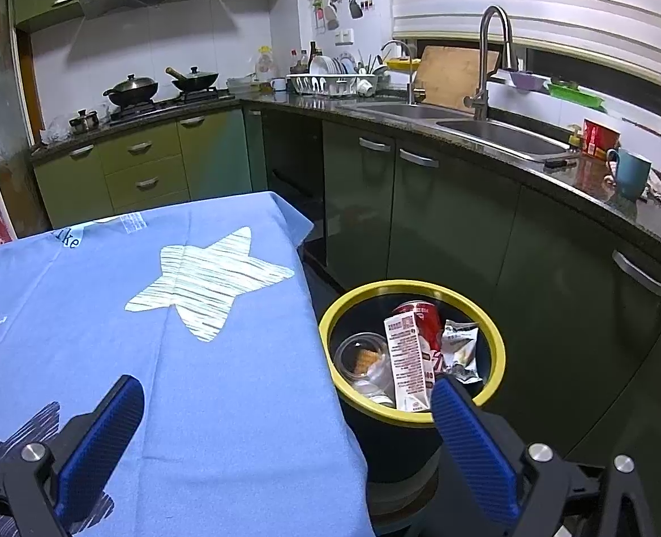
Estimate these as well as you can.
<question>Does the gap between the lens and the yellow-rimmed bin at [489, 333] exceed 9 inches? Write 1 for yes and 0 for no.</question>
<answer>1</answer>
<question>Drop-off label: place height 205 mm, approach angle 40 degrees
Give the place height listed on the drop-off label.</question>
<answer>205 mm</answer>
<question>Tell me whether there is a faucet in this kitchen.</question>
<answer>Yes, there is.</answer>
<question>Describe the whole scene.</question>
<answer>This is a kitchen with green cabinets and a dark countertop that runs along the walls, holding a stove with pans, a dish rack and a sink. In the foreground, a table is covered with a blue cloth that has a white star on it, and beside it stands a dark bin with a yellow rim containing packaging and a red can. Two gripper fingers with blue pads show at the bottom of the view.</answer>
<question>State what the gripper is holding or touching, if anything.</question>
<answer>The gripper's jaws are open and it doesn't appear to be holding anything.</answer>
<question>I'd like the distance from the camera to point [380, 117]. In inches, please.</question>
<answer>About 39.8 inches.</answer>
